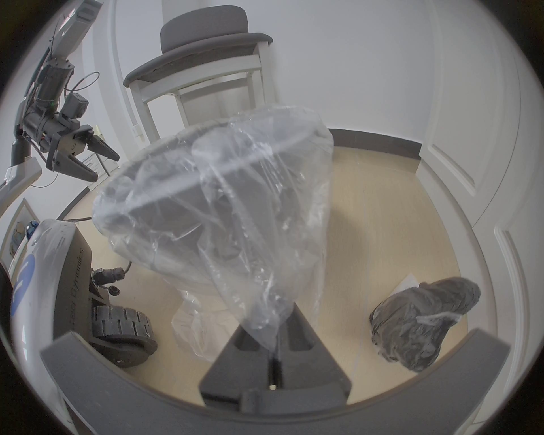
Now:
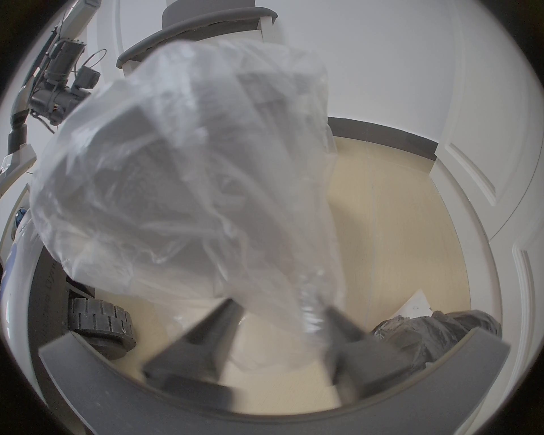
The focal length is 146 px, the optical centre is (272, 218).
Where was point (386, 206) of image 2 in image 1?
[376, 206]
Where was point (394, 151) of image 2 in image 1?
[382, 155]
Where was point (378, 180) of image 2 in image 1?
[368, 184]
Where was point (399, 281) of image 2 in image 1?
[391, 269]
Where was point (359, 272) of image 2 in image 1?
[356, 263]
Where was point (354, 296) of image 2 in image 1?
[354, 283]
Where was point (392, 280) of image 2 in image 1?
[385, 268]
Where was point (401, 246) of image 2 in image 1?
[391, 239]
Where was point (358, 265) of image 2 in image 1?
[354, 258]
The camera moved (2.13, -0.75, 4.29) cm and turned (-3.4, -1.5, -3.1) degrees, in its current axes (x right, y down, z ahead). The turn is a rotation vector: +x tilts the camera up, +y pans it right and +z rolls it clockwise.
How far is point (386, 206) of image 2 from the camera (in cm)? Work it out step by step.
Same point in image 1: (376, 206)
Lens distortion: too large to triangulate
Depth by eye ≈ 30.6 cm
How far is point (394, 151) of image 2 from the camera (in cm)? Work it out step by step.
Same point in image 1: (382, 155)
Lens distortion: too large to triangulate
Depth by eye ≈ 51.9 cm
